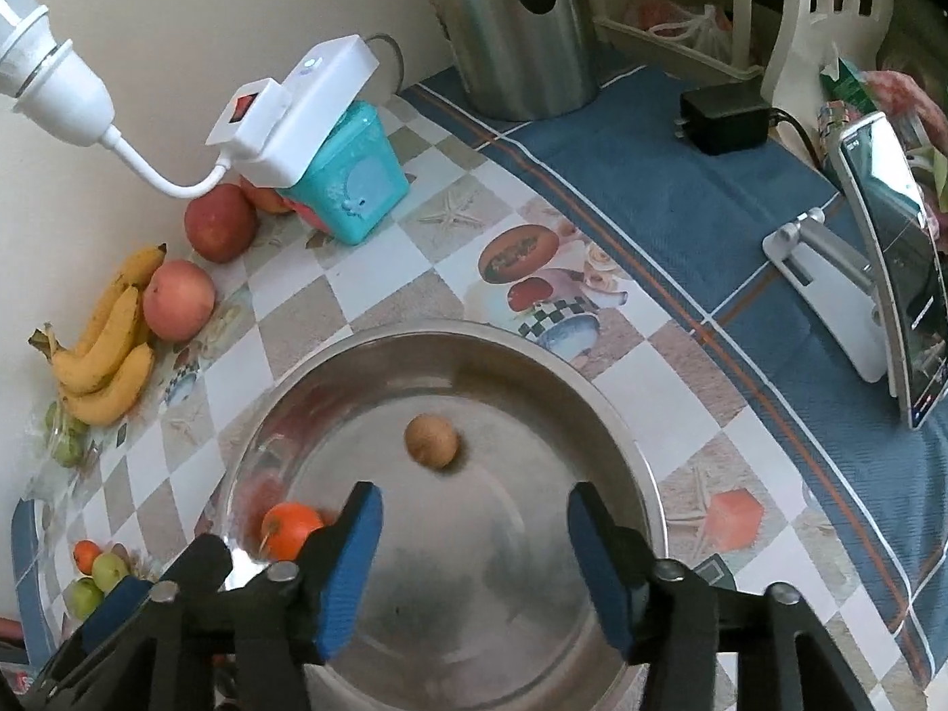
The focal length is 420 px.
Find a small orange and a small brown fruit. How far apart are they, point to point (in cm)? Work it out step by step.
Small orange: pixel (287, 526), depth: about 19.5 cm
Small brown fruit: pixel (430, 434), depth: about 20.4 cm
Gap in the image plane: about 9.2 cm
Depth gap = 20.4 - 19.5 = 0.9 cm
Total distance = sqrt(gap in the image plane^2 + depth gap^2) = sqrt(9.2^2 + 0.9^2) = 9.2 cm
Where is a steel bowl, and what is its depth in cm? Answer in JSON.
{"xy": [479, 666], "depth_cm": 17.2}
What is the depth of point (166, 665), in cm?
4.5
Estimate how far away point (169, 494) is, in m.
0.266
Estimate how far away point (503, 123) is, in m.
0.306
